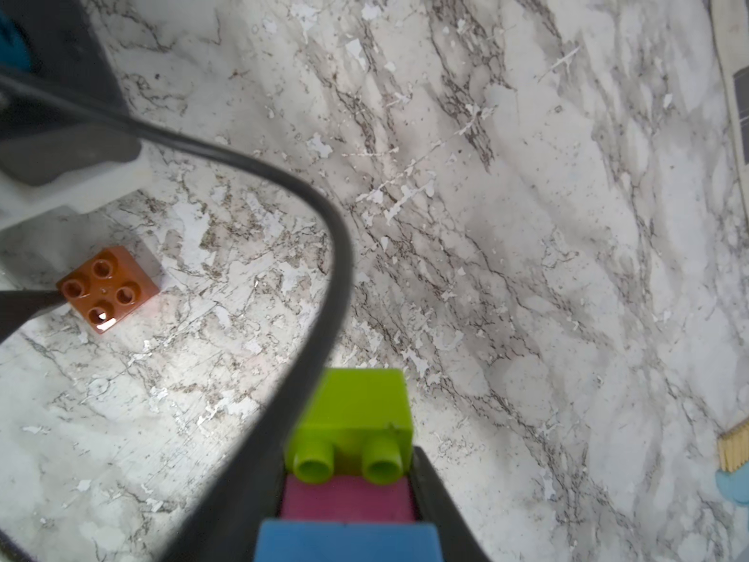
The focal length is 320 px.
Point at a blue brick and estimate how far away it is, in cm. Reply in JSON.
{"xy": [302, 547], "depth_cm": 5.5}
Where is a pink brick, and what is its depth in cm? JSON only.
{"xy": [346, 499], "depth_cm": 7.1}
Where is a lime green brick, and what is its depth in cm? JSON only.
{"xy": [353, 433], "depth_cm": 7.2}
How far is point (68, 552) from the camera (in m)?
0.197
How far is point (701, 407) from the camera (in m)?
0.338
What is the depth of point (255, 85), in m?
0.190
